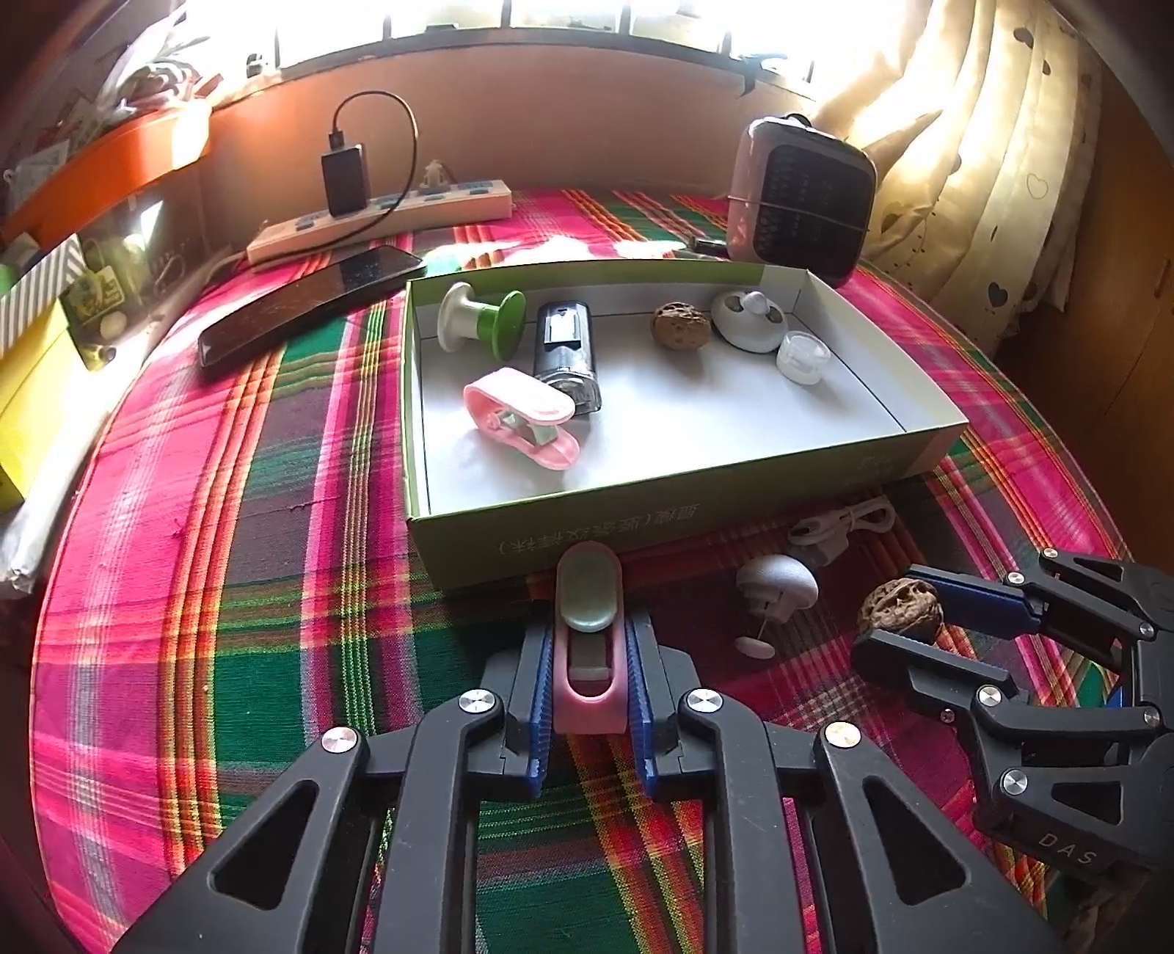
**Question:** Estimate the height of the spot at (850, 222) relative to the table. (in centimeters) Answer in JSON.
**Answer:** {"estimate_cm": 7.0}

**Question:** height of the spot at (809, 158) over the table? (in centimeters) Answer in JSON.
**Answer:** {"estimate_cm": 10.9}

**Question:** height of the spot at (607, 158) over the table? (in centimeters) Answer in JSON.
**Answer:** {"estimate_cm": 3.8}

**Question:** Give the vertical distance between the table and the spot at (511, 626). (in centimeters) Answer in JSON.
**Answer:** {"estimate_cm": 0.0}

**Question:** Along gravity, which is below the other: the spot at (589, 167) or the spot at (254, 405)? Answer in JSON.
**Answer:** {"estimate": "spot at (254, 405)"}

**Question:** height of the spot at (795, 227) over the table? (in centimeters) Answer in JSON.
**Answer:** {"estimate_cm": 5.2}

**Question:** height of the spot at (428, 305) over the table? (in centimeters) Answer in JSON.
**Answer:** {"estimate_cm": 2.2}

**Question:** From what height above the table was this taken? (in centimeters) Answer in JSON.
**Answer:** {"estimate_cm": 12.4}

